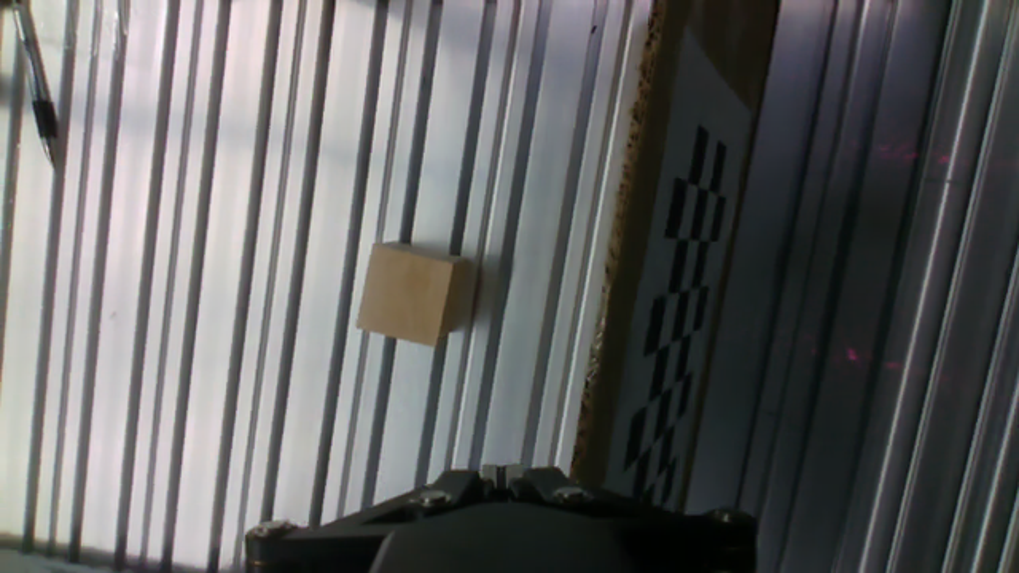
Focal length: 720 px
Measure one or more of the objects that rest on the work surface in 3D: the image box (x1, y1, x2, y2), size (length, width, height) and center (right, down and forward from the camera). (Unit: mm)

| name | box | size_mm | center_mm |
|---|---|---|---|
| cardboard box | [358, 244, 473, 345] | [67, 63, 60] | [-64, 3, 522] |

